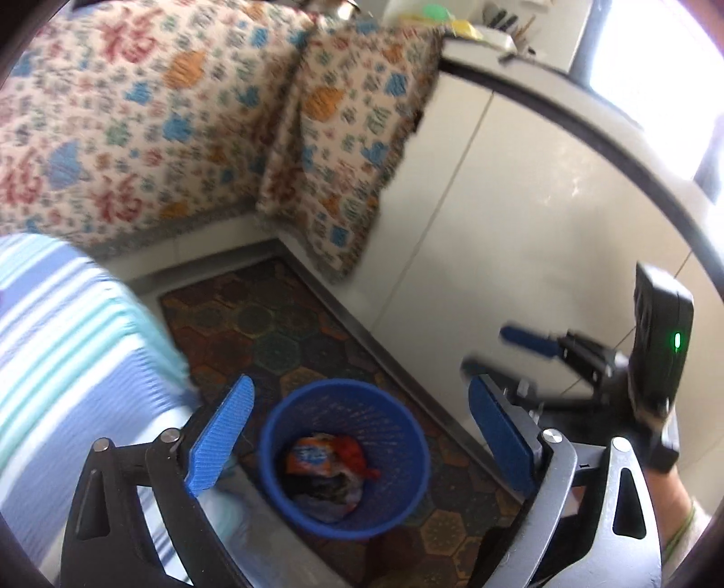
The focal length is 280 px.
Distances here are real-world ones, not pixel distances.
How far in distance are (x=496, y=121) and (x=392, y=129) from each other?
0.20 meters

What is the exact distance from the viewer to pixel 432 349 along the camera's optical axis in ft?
2.02

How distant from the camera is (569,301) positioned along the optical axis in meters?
0.37

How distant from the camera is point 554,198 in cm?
33.9

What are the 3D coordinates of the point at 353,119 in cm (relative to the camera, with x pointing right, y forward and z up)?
(-1.3, 48.4, 36.7)

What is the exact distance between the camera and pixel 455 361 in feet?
1.91

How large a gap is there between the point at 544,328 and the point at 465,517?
21.15 inches

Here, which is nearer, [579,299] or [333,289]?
[579,299]

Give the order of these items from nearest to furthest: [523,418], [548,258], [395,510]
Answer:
[523,418] → [395,510] → [548,258]

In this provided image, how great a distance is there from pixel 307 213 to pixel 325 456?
22.07 inches

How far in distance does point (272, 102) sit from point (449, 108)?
1.355 ft

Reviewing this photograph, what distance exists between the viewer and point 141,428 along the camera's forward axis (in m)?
0.12

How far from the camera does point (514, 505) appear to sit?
1.884 feet

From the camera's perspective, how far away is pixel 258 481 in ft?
1.57

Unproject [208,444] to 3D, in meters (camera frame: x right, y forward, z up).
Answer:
(-0.045, 0.066, -0.043)

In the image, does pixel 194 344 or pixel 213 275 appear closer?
pixel 194 344

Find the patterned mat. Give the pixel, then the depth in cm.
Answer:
(272, 335), 76.2 cm

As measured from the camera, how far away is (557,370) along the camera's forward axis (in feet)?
1.35
